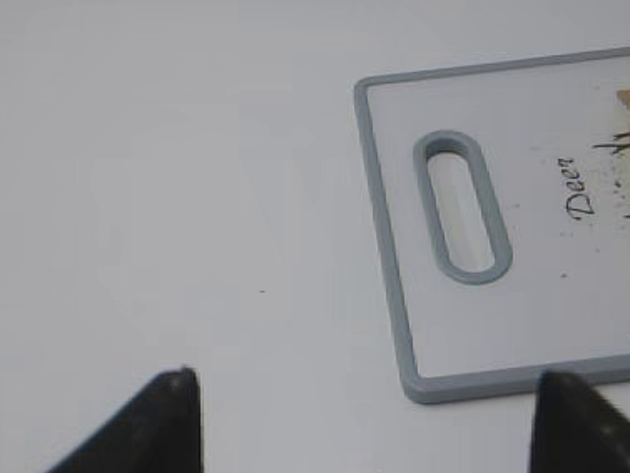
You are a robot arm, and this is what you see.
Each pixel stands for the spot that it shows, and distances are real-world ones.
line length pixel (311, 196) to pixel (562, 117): 16.2 cm
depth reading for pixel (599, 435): 9.6 cm
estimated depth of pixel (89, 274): 45.0 cm
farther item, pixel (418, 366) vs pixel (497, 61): Pixel (497, 61)
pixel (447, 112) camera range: 50.5 cm
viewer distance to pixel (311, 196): 47.3 cm
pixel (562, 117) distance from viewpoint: 49.3 cm
